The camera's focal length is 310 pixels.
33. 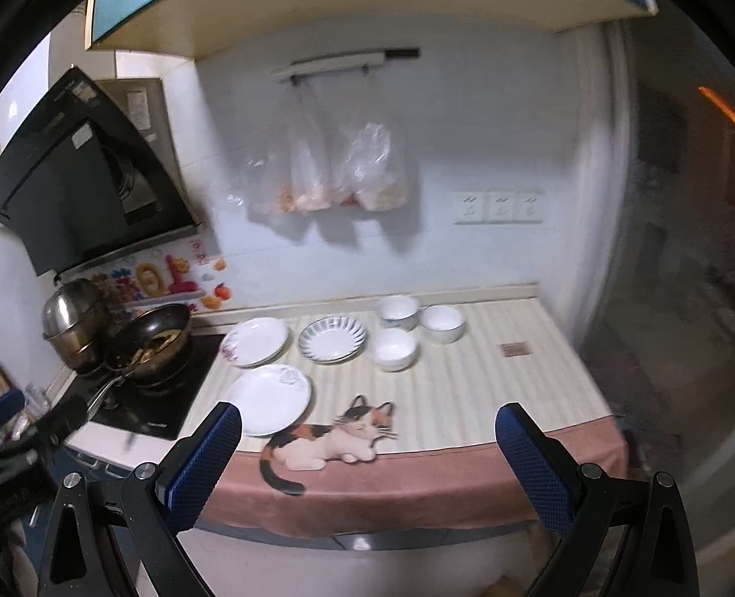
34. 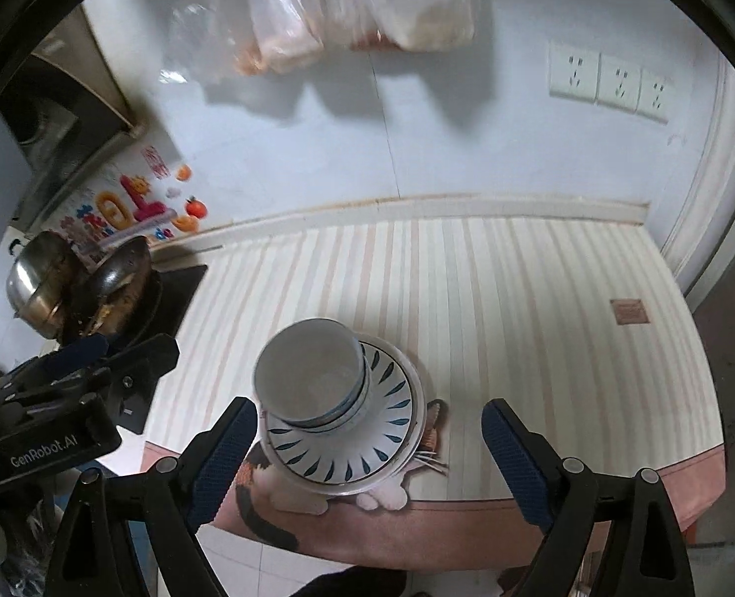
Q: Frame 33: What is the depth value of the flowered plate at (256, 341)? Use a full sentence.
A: The range from the camera to the flowered plate at (256, 341) is 827 millimeters.
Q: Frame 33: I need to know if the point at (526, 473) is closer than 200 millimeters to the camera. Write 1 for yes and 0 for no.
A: 1
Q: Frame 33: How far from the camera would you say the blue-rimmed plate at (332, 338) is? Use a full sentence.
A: The blue-rimmed plate at (332, 338) is at a depth of 807 millimeters.
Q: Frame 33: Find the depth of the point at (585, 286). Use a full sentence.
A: In camera coordinates, the point at (585, 286) has a depth of 663 millimeters.
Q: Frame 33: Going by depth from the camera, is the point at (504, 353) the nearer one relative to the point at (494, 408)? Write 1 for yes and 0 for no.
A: 0
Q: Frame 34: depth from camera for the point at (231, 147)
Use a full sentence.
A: Along the camera's viewing axis, the point at (231, 147) is 461 millimeters out.
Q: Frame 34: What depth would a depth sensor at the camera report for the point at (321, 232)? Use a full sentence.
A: The point at (321, 232) is at a depth of 590 millimeters.
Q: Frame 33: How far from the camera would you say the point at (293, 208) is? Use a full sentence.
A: From the look of it, the point at (293, 208) is 672 millimeters from the camera.
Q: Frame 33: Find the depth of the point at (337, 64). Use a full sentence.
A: From the lens, the point at (337, 64) is about 513 millimeters away.
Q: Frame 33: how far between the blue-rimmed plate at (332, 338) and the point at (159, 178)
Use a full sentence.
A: The blue-rimmed plate at (332, 338) and the point at (159, 178) are 600 millimeters apart.
